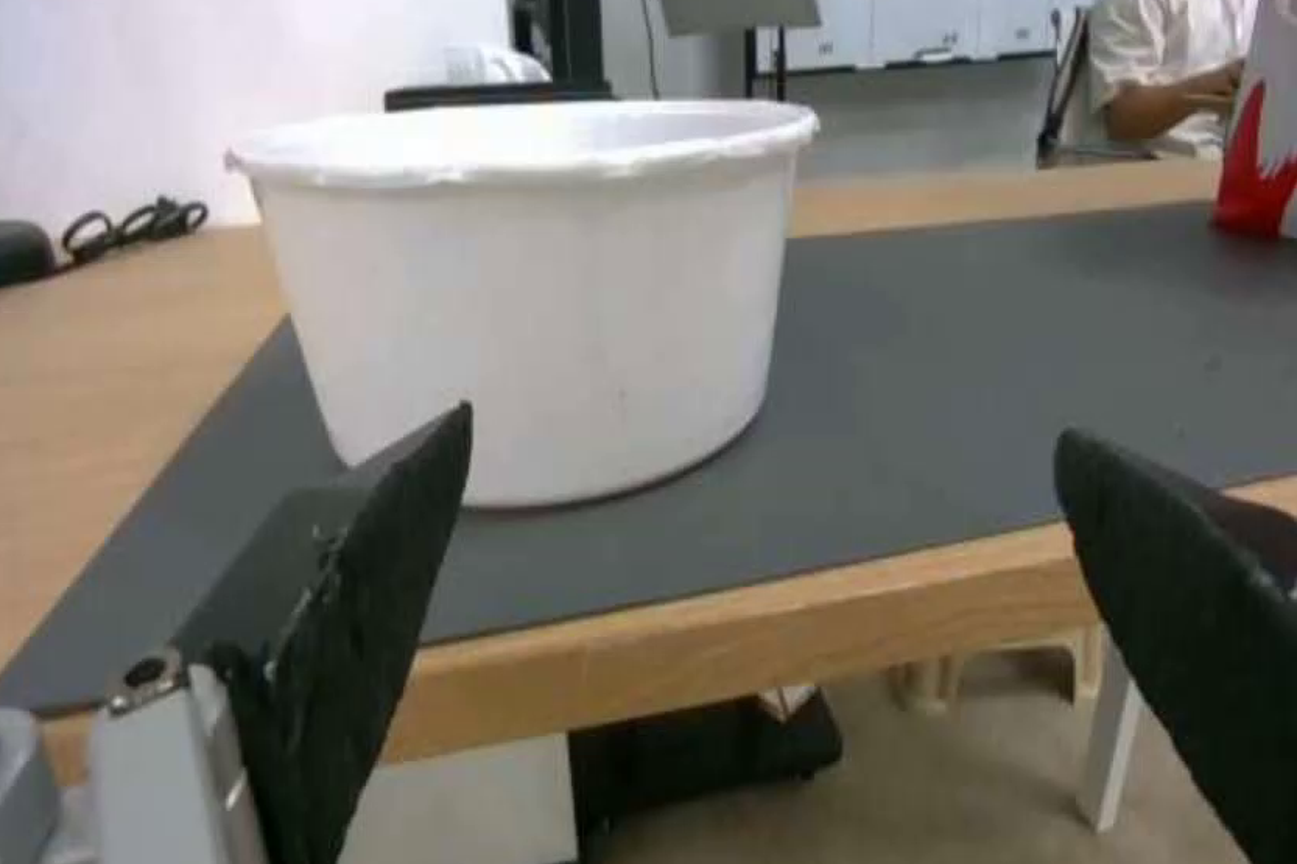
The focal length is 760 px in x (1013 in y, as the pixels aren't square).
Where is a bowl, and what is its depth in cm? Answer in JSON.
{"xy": [539, 280], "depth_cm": 24.9}
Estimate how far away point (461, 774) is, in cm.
104.3
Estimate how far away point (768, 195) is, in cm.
28.2
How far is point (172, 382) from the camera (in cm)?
40.2
